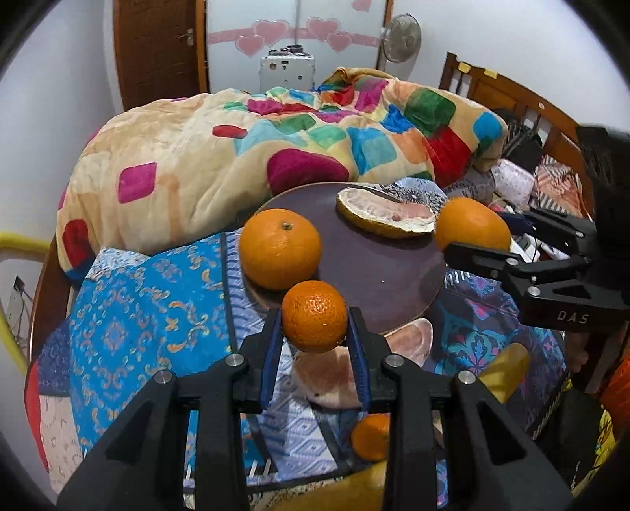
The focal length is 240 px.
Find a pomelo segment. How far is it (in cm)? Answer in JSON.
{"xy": [379, 215], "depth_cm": 23.7}
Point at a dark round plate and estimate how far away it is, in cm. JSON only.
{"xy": [392, 279], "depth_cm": 21.4}
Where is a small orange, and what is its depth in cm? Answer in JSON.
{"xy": [314, 307], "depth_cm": 10.6}
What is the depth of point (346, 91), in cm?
84.6
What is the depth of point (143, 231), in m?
0.351
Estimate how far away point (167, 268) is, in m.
0.210
